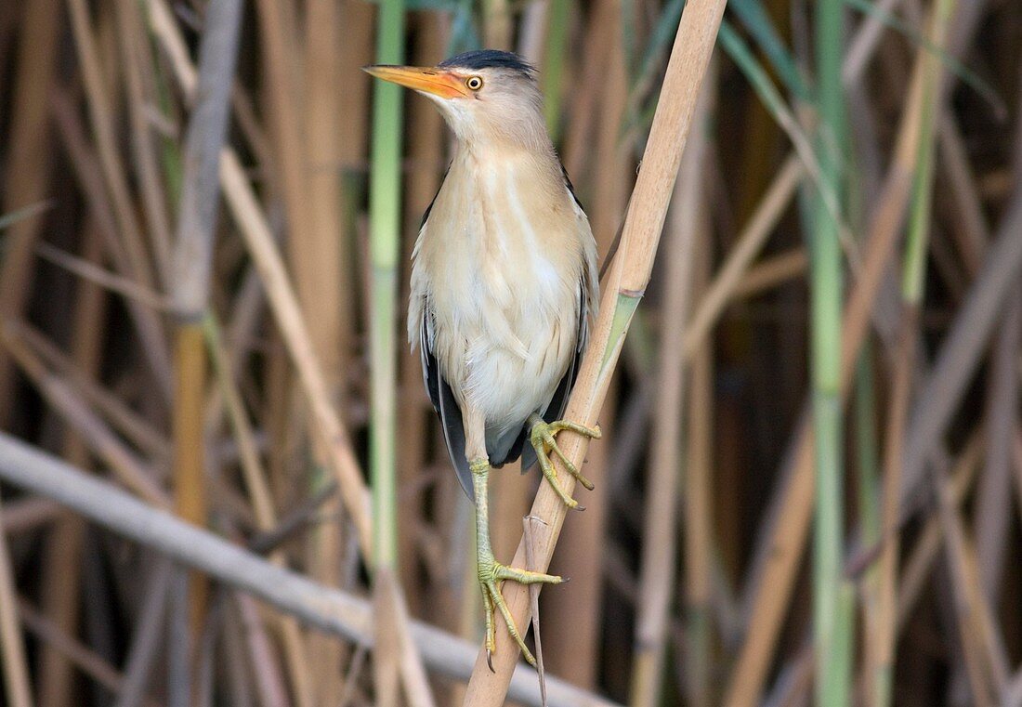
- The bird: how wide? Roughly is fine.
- 9 cm
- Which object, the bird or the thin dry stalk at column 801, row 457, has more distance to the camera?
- The thin dry stalk
